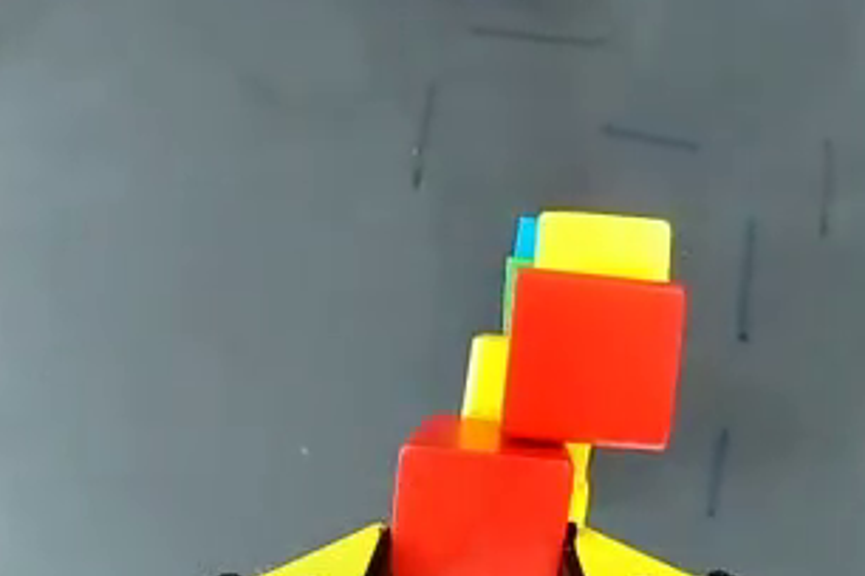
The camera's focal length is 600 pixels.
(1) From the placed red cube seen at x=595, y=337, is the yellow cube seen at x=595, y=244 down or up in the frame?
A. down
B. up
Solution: B
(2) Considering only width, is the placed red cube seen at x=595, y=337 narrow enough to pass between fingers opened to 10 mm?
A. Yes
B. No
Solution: B
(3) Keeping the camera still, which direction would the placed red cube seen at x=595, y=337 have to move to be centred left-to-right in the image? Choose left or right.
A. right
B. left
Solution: B
